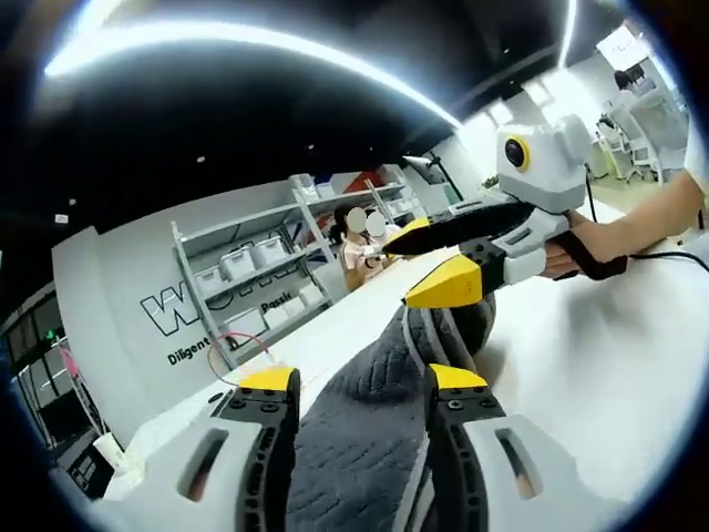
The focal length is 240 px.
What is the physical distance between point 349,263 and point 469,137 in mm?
5293

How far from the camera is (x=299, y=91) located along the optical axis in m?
1.98

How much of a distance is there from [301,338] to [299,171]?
3.37m

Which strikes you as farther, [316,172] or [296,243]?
[316,172]

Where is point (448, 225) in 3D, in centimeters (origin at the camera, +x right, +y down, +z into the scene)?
(7.6, -3.4, 18.8)

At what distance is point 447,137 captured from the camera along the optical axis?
511.7 centimetres

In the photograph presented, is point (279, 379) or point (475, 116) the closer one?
point (279, 379)

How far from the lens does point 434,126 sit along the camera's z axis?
439.3 centimetres

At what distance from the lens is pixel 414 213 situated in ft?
15.15

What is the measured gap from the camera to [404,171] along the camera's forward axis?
5.50 meters

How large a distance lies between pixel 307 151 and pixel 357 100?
41.90 inches

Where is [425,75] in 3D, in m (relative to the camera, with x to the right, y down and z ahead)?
(1.013, -2.870, 2.578)

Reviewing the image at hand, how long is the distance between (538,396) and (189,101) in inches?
97.49

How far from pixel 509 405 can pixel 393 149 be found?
17.092ft

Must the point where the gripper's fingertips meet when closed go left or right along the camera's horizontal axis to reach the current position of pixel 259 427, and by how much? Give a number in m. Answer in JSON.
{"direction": "left", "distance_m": 0.029}

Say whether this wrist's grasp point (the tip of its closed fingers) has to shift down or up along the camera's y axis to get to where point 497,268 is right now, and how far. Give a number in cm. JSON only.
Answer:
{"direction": "up", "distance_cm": 4.8}

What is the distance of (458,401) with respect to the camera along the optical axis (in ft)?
0.23

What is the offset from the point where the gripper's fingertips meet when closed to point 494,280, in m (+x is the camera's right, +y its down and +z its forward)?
(0.090, -0.041, 0.009)

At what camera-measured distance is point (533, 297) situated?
0.24 m

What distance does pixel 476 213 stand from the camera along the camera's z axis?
18.1 cm

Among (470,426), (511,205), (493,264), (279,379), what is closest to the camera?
(470,426)

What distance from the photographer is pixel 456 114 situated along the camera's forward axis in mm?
4158

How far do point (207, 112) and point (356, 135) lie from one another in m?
2.48

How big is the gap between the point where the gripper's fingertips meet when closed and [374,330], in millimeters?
359

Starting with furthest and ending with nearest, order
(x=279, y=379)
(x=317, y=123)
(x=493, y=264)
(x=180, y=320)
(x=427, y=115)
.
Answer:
(x=427, y=115) > (x=317, y=123) > (x=180, y=320) > (x=493, y=264) > (x=279, y=379)

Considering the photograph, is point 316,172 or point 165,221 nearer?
point 165,221

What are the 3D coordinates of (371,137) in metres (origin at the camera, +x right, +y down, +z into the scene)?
(0.226, -2.283, 3.760)
